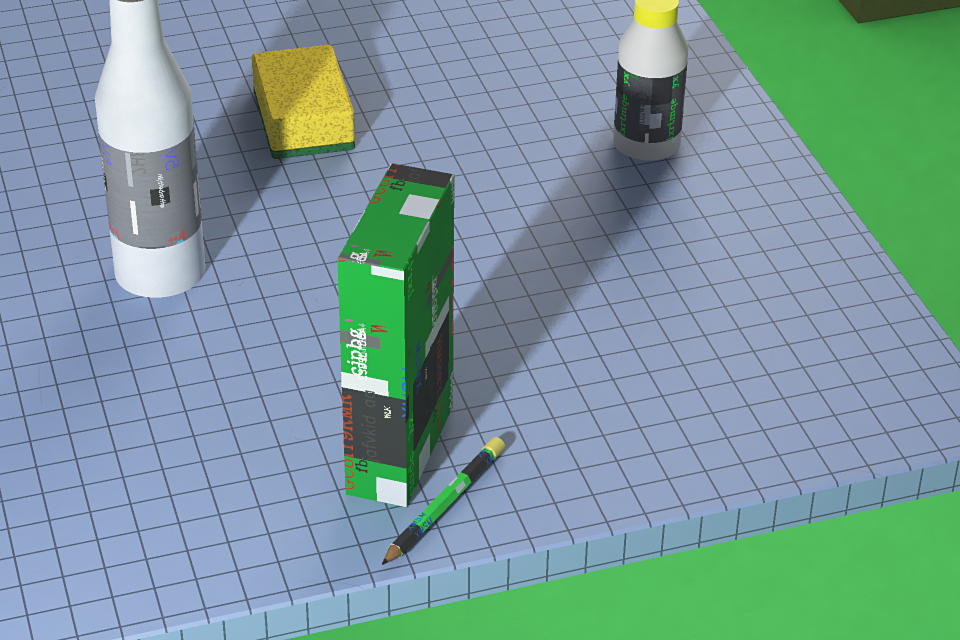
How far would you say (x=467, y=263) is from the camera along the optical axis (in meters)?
1.511

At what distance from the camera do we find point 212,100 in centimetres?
166.0

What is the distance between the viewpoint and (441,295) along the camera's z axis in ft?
4.303

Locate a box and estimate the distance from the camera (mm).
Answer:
(397,332), 1245 mm

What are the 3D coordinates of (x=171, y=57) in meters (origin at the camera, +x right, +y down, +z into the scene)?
(-0.191, -0.162, 1.397)

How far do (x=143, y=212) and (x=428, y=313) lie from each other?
24.4 cm

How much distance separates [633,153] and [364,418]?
40.0 cm

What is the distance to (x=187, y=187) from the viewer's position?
144.0 cm

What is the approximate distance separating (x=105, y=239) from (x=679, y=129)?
1.346 feet

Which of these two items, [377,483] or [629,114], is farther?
[629,114]

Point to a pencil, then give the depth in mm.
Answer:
(444,499), 1320 mm

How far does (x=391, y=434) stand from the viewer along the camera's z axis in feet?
4.245

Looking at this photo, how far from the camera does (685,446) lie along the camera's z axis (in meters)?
1.372

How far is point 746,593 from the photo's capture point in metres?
2.331

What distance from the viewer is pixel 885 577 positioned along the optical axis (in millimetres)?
2351

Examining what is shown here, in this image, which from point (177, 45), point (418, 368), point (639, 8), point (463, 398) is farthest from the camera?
point (177, 45)

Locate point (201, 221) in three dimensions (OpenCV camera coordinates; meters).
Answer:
(-0.182, -0.064, 1.479)

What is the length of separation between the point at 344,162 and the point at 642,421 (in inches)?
13.23

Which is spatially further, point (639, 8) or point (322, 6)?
point (322, 6)
